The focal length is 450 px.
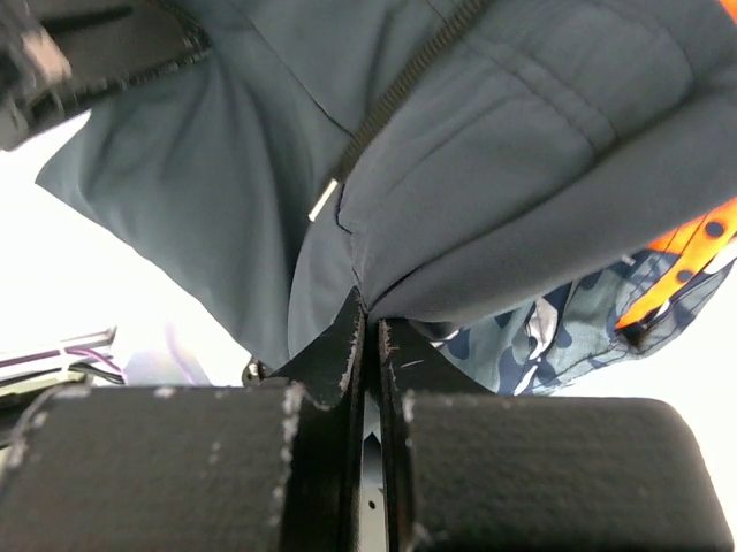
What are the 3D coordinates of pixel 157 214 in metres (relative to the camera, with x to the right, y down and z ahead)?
(-0.090, -0.025, 0.194)

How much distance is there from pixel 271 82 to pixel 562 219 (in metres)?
0.14

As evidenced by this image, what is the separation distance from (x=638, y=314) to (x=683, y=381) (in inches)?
1.68

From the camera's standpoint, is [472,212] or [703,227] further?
[703,227]

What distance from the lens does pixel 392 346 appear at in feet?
0.35

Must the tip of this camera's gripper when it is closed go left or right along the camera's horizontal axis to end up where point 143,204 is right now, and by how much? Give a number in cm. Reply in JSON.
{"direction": "left", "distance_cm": 9.4}

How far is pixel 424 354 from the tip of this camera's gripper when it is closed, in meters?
0.05

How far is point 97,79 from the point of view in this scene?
0.548 ft

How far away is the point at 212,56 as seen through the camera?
20.4cm

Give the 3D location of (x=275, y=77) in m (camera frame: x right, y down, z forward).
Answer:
(-0.042, -0.086, 0.201)

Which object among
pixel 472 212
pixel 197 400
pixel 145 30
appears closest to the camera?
pixel 197 400

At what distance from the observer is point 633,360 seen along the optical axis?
0.22 m

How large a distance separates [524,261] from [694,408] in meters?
0.15

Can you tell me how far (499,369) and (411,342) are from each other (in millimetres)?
113

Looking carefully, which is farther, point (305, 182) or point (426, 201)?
point (305, 182)

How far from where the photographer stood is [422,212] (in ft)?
0.44

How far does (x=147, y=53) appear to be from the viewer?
0.18 metres

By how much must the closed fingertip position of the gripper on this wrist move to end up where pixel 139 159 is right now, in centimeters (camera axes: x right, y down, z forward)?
(-9.4, -6.4, 4.0)

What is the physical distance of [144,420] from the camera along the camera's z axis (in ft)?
0.12

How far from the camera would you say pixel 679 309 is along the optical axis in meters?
0.20

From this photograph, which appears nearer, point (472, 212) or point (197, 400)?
point (197, 400)

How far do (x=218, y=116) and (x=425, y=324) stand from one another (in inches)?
5.39

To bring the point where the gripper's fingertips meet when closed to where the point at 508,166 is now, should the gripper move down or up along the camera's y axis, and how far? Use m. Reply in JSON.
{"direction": "up", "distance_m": 0.049}

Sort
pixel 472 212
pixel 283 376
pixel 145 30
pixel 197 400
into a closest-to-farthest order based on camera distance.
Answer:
1. pixel 197 400
2. pixel 283 376
3. pixel 472 212
4. pixel 145 30

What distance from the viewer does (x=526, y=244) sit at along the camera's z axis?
0.13 meters

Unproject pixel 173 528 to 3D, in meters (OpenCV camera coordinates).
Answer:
(-0.014, 0.018, 0.032)

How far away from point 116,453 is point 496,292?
0.370ft
